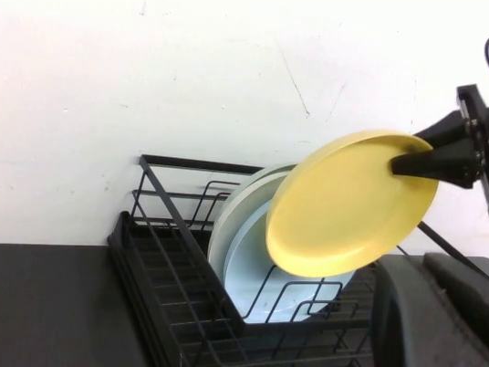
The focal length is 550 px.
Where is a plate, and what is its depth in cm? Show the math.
Location: (340, 211)
Opposite edges: (266, 245), (403, 176)
Size in pixels = sqrt((403 - 266)^2 + (245 - 176)^2) = 153 px
True size: about 15.8 cm
Depth = focal length * true size / size in pixels = 550 * 15.8 / 153 = 56.8 cm
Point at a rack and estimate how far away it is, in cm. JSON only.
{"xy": [192, 325], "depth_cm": 62.8}
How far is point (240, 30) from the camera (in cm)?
65.7
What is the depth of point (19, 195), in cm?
66.0
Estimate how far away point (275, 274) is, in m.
0.64
